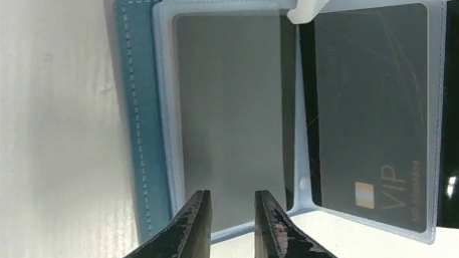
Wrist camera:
Question: fingertips to the grey credit card at <365, 46>, forward component along the gripper's axis only (millimetres)? Format: JSON
Answer: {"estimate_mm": 56}

Question: lateral offset of the grey credit card at <365, 46> from the gripper fingers (millimetres)? Format: JSON Use signs: + is right.
Answer: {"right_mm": 52}

